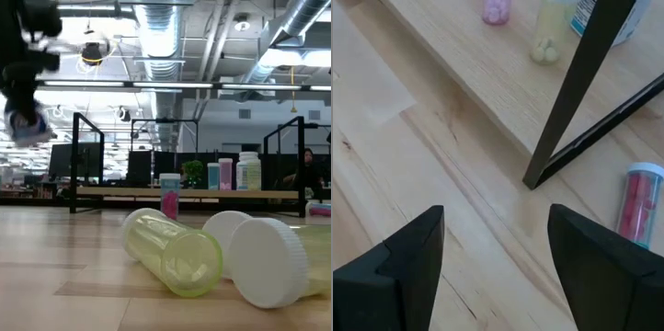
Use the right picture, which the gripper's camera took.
To be in line with the red-filled bottle at pixel [640, 204], the fingertips should slide 115 millimetres right.
Projected onto the approach axis, the distance from the fingertips to the red-filled bottle at pixel [640, 204] comes to 98 millimetres.
